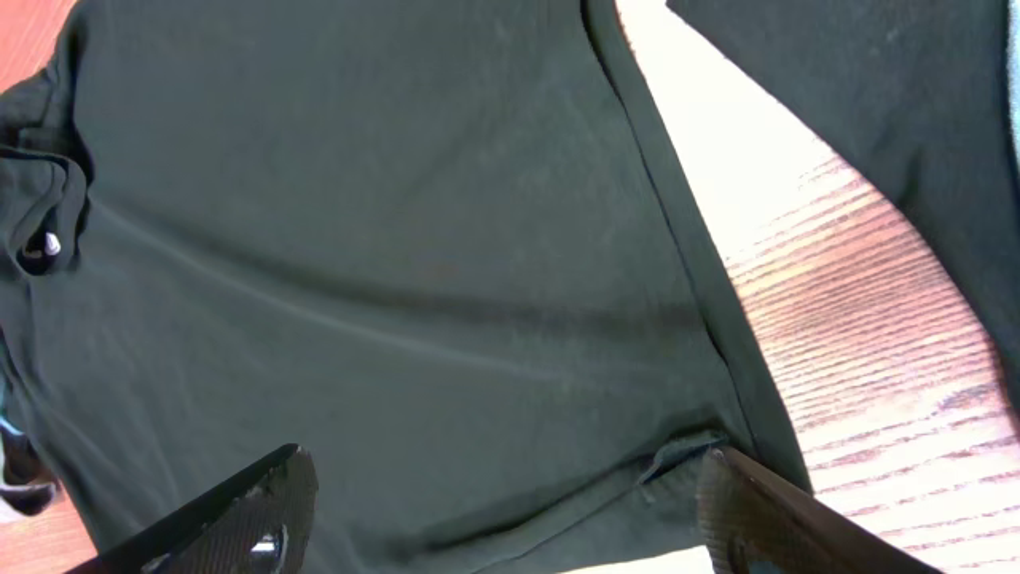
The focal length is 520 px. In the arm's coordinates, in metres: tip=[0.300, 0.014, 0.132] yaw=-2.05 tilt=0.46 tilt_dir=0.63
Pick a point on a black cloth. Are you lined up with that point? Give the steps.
Black cloth: pixel (883, 69)
Spot straight below the gripper: (642, 297)
Offset right in the image ≈ 0.073 m
Offset up in the image ≈ 0.087 m
Image right, in the arm's axes = (cos(yaw), sin(yaw)) = (cos(-2.05), sin(-2.05)) = (-0.461, -0.887)
Image up, in the arm's axes = (-sin(yaw), cos(yaw)) = (0.887, -0.461)
Move = offset right × image right + offset up × image up = 0.073 × (-0.461, -0.887) + 0.087 × (0.887, -0.461) = (0.044, -0.105) m
Goal = tip + move = (0.300, 0.014) + (0.044, -0.105) = (0.344, -0.091) m
Length of the move = √(0.044² + (-0.105)²) = 0.114 m
Lined up (within 0.02 m)? 0.114 ≥ 0.02, so no
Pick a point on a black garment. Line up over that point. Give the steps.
Black garment: pixel (384, 271)
Spot straight below the gripper: (642, 297)
Offset right in the image ≈ -0.137 m
Offset up in the image ≈ -0.001 m
Image right, in the arm's axes = (cos(yaw), sin(yaw)) = (cos(-2.05), sin(-2.05)) = (-0.461, -0.887)
Image up, in the arm's axes = (-sin(yaw), cos(yaw)) = (0.887, -0.461)
Move = offset right × image right + offset up × image up = -0.137 × (-0.461, -0.887) + (-0.001) × (0.887, -0.461) = (0.062, 0.122) m
Goal = tip + move = (0.300, 0.014) + (0.062, 0.122) = (0.362, 0.136) m
Length of the move = √(0.062² + 0.122²) = 0.137 m
Lined up before moving (within 0.02 m)? 0.137 ≥ 0.02, so no
